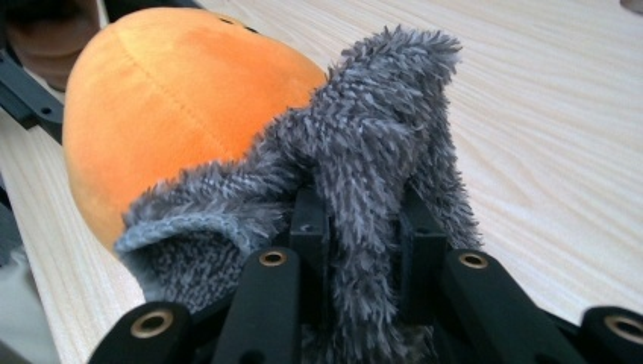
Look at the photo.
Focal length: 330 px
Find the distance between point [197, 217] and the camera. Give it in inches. That's 3.3 in.
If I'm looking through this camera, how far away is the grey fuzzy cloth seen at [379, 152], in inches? Close to 3.2 in.
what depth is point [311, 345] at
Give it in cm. The camera is 7.8 cm from point [311, 345].
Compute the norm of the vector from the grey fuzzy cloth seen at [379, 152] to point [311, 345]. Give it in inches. That's roughly 1.9 in.
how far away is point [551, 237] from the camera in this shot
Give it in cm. About 17.6 cm from the camera.
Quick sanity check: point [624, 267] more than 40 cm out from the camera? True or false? false
